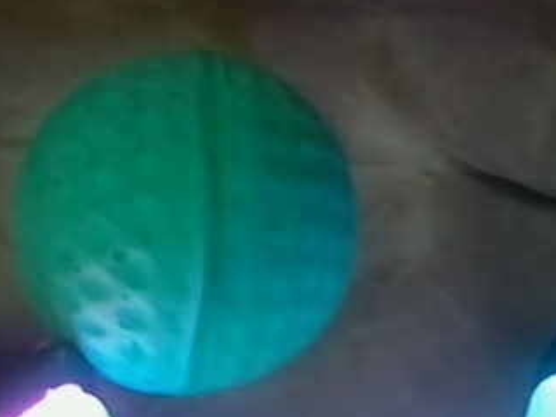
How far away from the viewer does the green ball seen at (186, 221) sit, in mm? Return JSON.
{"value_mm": 66}
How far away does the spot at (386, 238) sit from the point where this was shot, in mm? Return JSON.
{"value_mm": 91}
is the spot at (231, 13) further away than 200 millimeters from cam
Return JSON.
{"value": false}
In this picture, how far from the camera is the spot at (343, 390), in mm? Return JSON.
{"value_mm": 84}
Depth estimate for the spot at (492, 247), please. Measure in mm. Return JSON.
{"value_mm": 90}
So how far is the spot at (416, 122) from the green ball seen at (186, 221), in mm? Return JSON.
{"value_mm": 41}
